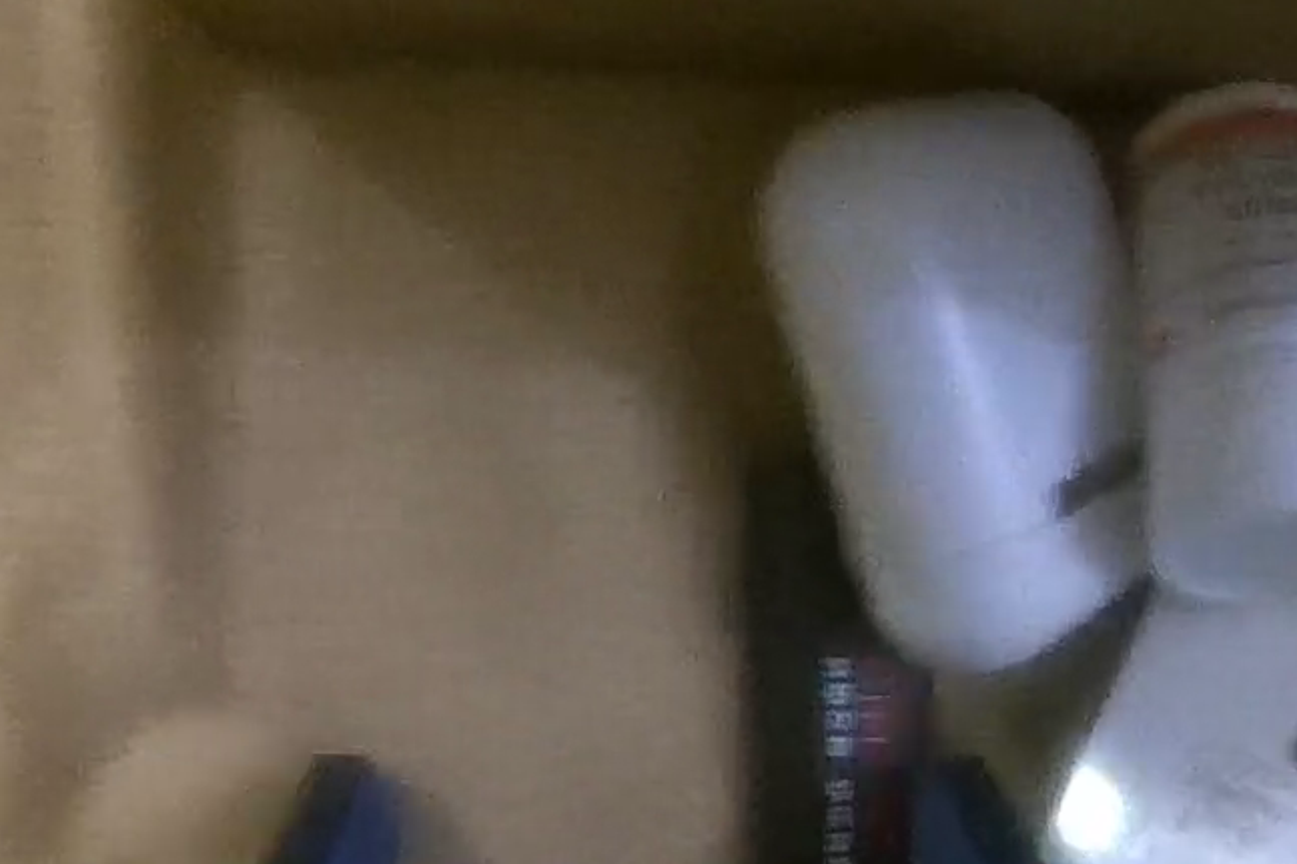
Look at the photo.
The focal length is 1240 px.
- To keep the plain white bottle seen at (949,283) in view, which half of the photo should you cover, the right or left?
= left
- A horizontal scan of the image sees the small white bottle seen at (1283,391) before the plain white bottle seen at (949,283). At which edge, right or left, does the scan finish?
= left
